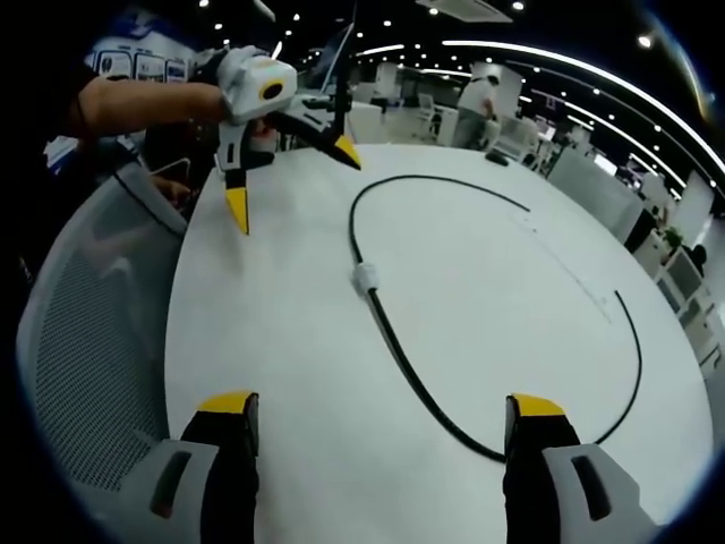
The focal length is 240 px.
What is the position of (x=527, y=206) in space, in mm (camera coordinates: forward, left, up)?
(493, -390, 190)

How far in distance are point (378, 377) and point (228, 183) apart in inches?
9.15

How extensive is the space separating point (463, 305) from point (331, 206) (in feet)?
0.804

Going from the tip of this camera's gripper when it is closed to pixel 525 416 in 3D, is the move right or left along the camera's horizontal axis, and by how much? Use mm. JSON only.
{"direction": "right", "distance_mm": 60}

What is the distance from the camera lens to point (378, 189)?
0.422 meters

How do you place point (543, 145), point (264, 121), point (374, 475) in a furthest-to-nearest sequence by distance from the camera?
point (543, 145) → point (264, 121) → point (374, 475)

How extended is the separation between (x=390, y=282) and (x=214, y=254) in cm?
22.8

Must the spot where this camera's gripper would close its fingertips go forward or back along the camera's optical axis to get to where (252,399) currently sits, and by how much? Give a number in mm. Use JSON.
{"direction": "back", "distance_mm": 33}

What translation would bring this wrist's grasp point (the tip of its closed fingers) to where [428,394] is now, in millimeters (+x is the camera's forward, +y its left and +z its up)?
(48, -41, -29)

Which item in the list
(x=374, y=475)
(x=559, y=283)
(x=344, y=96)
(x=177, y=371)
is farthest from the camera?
(x=344, y=96)

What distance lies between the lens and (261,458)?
12.4 cm

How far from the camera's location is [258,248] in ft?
0.910

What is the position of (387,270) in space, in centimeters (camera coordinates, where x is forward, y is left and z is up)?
(27.3, -1.8, 1.3)

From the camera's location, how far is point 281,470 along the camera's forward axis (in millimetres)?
121

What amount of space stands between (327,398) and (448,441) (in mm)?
100

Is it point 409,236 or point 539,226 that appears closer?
point 409,236

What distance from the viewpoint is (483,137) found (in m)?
3.036

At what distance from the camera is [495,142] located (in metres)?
2.423

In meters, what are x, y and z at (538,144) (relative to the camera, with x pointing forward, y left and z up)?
(2.260, -2.243, 1.858)

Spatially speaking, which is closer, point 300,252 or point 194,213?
point 300,252

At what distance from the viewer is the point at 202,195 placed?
1.237 ft

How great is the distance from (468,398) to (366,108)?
218.5 centimetres

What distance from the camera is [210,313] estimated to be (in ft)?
0.669

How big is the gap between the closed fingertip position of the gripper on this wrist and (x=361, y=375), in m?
0.062

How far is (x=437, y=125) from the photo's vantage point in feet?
12.344

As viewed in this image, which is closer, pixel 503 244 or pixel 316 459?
pixel 316 459

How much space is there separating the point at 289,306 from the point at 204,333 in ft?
0.306
